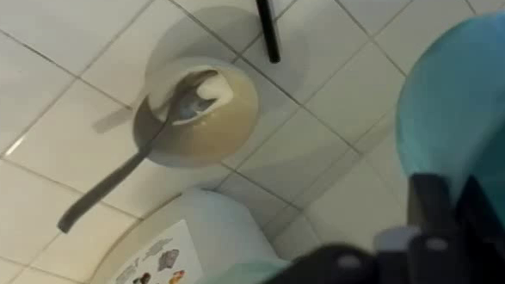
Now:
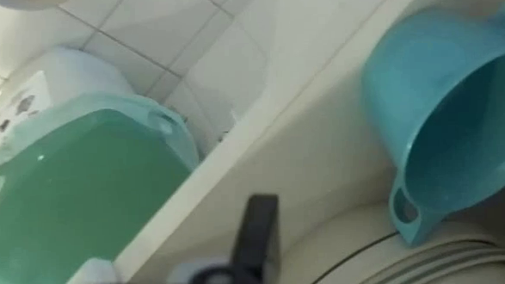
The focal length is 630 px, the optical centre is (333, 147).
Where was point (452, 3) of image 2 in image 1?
out of view
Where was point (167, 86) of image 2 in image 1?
[287, 218]
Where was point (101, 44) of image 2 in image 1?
[234, 183]
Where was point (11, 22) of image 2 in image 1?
[159, 170]
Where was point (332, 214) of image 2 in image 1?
out of view
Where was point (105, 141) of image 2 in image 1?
out of view
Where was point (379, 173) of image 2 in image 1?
out of view
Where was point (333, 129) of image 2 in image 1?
out of view
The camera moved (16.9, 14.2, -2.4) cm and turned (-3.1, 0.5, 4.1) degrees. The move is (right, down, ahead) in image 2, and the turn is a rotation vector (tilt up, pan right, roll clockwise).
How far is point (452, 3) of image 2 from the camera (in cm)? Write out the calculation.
In image 1: out of view, so can't triangulate
Depth by eye ≈ 31.7 cm
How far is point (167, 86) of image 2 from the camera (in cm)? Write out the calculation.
In image 1: (287, 218)
Lens distortion: small
Corrected for the turn = (287, 218) rotated by (3.1, -0.5, -4.1) degrees = (286, 187)
Disparity in x = 286 - 167 = 119 px
Pixels from centre = 286 - 333 = -47 px
Depth = (focal length * move right - pixels from centre * move ahead) / disparity = (630 * 16.9 - (-47) * (-2.4)) / 119 = (10647 - 112.8) / 119 = 10534.2 / 119 = 88.5 cm
